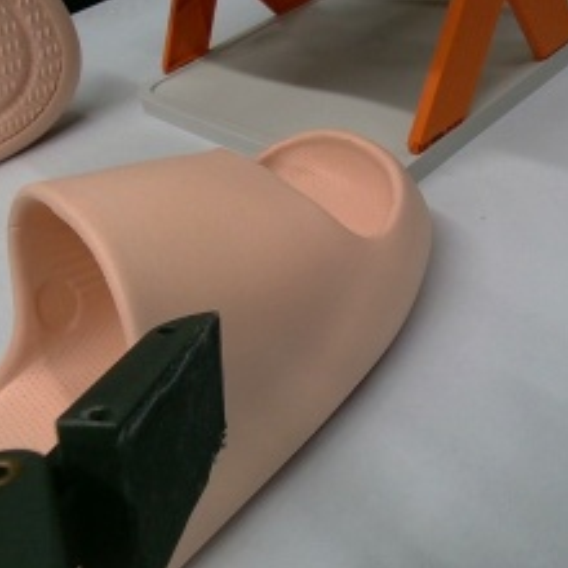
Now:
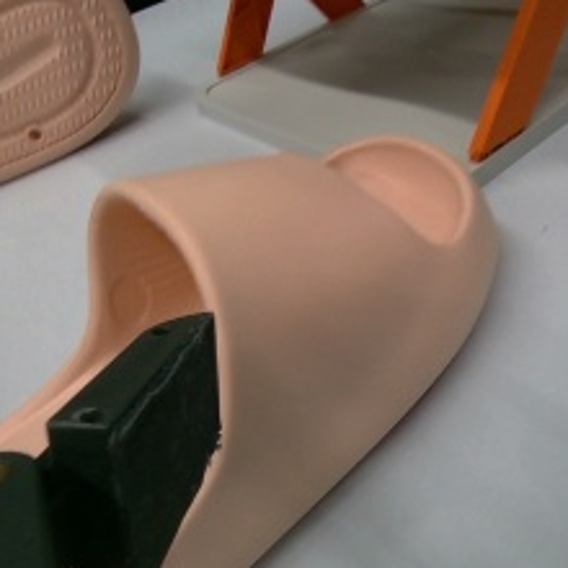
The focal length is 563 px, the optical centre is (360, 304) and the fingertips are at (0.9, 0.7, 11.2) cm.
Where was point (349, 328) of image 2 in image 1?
[271, 325]
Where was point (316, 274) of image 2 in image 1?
[235, 273]
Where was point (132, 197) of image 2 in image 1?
[44, 200]
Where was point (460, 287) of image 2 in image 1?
[390, 281]
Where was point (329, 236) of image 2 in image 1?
[250, 233]
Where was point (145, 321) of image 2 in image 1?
[77, 325]
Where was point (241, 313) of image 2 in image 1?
[154, 314]
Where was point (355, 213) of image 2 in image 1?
[280, 209]
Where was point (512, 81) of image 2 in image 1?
[447, 71]
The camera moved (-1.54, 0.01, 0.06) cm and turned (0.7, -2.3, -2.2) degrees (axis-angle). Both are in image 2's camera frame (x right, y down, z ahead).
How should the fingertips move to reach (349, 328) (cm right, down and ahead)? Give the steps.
Same point in image 1: (271, 325)
Lens distortion: small
With the camera's turn undone = (271, 325) rotated by (-0.7, 2.3, 2.2) degrees = (293, 329)
Shift in x = 293 − 349 = -56 px
Pixels from centre = 293 − 360 = -67 px
Depth = (focal length × move right − pixels from centre × move ahead) / shift = (563 × (-1.54) − (-67) × 0.06) / (-56) = (-867.02 − (-4.02)) / (-56) = -863 / (-56) = 15.4 cm
Right of the camera = (x − centre x) × depth / focal length = (349 − 360) × 15.4 / 563 = -0.3 cm
Down from the camera = (y − centre y) × depth / focal length = (328 − 304) × 15.4 / 563 = 0.7 cm
Offset = (right, down, depth) − fingertips = (-0.3, 0.7, 15.4) − (0.9, 0.7, 11.2) = (-1.2, 0.0, 4.2) cm
Between the fingers? no
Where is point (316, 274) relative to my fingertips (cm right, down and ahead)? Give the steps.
Same point in image 1: (235, 273)
Lens distortion: small
With the camera's turn undone = (235, 273) rotated by (-0.7, 2.3, 2.2) degrees = (260, 276)
Shift in x = 260 − 316 = -56 px
Pixels from centre = 260 − 360 = -100 px
Depth = (focal length × move right − pixels from centre × move ahead) / shift = (563 × (-1.54) − (-100) × 0.06) / (-56) = (-867.02 − (-6)) / (-56) = -861.02 / (-56) = 15.4 cm
Right of the camera = (x − centre x) × depth / focal length = (316 − 360) × 15.4 / 563 = -1.2 cm
Down from the camera = (y − centre y) × depth / focal length = (274 − 304) × 15.4 / 563 = -0.8 cm
Offset = (right, down, depth) − fingertips = (-1.2, -0.8, 15.4) − (0.9, 0.7, 11.2) = (-2.1, -1.5, 4.2) cm
Between the fingers? no
